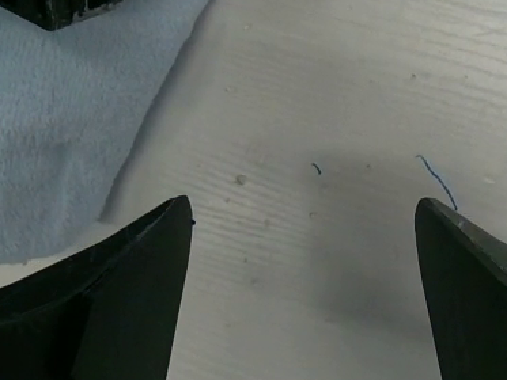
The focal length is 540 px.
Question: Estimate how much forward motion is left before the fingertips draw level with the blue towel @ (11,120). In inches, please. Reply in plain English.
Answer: 1.4 inches more.

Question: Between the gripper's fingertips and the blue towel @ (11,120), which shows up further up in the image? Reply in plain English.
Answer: In the image, the blue towel @ (11,120) appears further up.

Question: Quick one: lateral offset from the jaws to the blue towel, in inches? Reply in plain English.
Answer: Close to 3.7 inches to the left.

